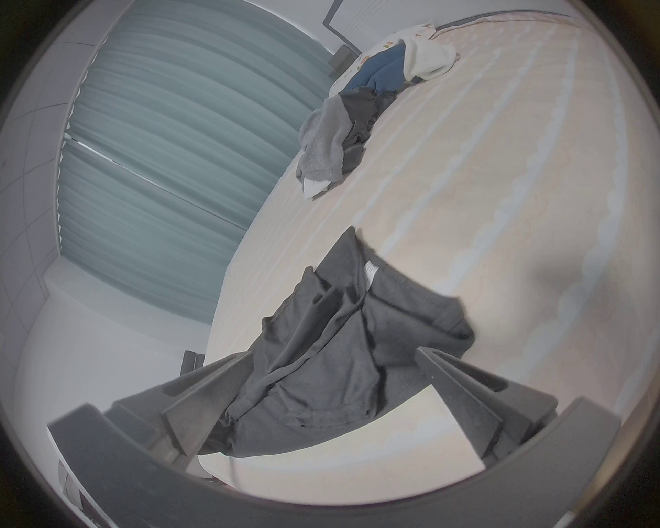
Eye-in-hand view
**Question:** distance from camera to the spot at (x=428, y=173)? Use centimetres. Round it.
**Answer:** About 17 cm.

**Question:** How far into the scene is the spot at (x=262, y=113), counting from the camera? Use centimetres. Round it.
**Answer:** About 107 cm.

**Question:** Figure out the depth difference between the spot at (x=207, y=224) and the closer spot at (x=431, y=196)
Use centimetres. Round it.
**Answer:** About 129 cm.

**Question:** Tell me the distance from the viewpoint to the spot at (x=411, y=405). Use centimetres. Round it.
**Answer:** About 10 cm.

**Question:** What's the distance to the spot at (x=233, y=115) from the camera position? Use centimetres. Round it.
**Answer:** About 101 cm.

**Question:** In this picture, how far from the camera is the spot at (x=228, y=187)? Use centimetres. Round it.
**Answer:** About 133 cm.

